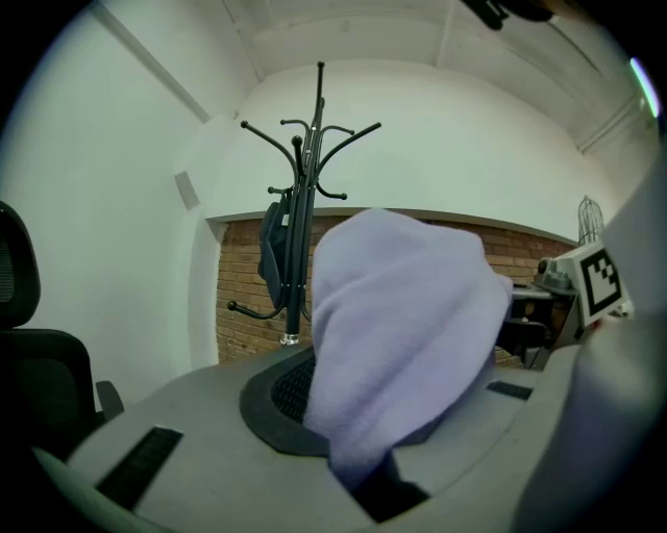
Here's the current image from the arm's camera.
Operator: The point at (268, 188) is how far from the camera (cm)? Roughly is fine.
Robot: 41 cm.
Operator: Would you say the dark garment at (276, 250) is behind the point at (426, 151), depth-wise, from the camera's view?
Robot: No.
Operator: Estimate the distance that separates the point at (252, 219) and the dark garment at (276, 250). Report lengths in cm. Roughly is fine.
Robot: 60 cm.
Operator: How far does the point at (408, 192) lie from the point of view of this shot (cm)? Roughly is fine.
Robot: 59 cm.
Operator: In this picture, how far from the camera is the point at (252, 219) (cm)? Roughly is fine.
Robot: 80 cm.
